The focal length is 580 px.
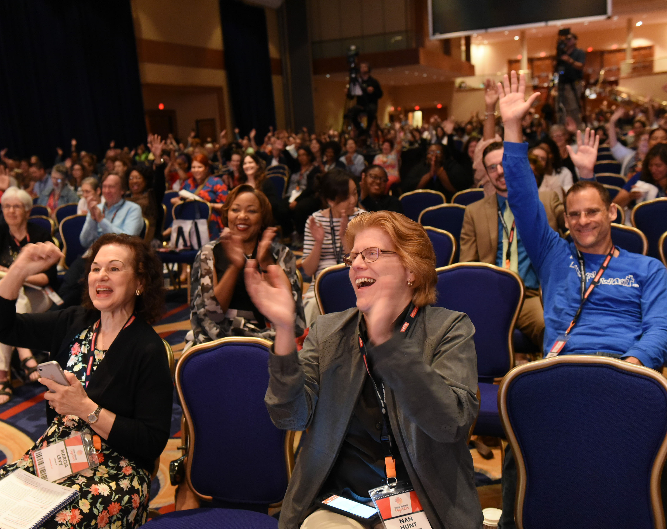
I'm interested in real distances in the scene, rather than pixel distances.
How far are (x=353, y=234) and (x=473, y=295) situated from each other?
1.20 meters

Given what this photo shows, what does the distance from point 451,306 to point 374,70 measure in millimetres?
18209

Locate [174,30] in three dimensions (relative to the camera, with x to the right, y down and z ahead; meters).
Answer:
(-4.15, -6.11, 15.10)

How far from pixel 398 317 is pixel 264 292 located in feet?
1.25

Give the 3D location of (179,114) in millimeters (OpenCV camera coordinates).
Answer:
(-4505, -4376, 16938)

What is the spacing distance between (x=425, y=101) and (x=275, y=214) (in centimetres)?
2184

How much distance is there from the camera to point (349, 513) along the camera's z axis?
4.68ft

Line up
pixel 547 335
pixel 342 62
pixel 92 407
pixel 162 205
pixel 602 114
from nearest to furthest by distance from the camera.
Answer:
pixel 92 407
pixel 547 335
pixel 162 205
pixel 602 114
pixel 342 62

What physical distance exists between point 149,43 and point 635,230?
13.9 meters

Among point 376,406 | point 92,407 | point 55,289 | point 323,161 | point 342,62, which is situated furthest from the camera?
point 342,62

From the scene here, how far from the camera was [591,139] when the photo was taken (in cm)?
298

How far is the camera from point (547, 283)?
250 cm

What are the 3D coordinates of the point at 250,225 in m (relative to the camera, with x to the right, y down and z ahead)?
(-0.41, -0.19, 2.84)

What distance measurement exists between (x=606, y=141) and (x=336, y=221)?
9371mm

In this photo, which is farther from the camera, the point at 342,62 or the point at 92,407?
the point at 342,62

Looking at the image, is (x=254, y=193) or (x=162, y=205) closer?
(x=254, y=193)

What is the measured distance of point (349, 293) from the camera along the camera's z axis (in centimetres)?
286

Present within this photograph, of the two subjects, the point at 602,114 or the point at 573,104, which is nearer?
the point at 573,104

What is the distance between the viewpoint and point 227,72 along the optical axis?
17.2 m

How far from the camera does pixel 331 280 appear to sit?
9.36 ft

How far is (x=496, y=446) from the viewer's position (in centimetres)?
293

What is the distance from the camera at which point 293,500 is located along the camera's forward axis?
1.48 meters

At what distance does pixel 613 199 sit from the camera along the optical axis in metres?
4.51
